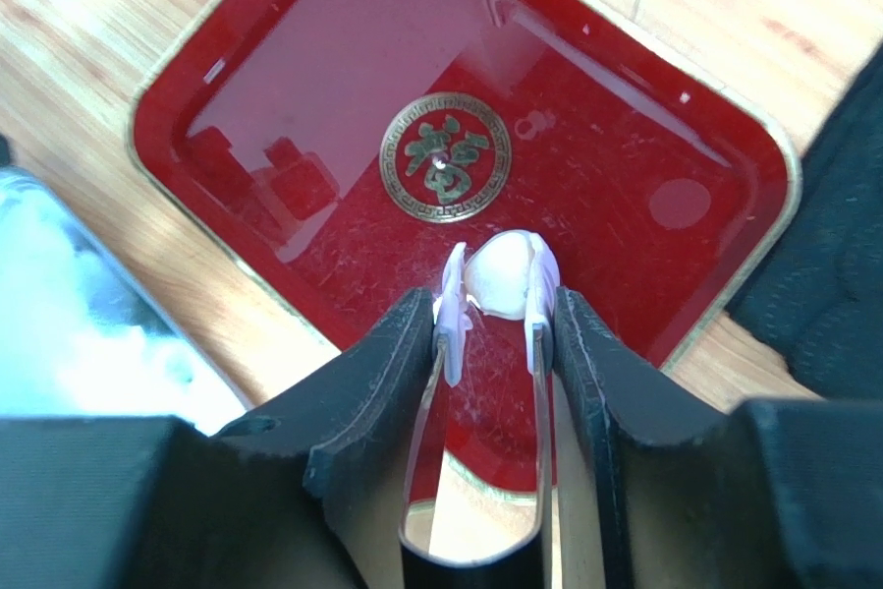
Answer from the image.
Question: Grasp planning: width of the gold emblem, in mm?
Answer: Roughly 54 millimeters.

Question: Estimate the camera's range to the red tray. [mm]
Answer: Roughly 269 millimeters.

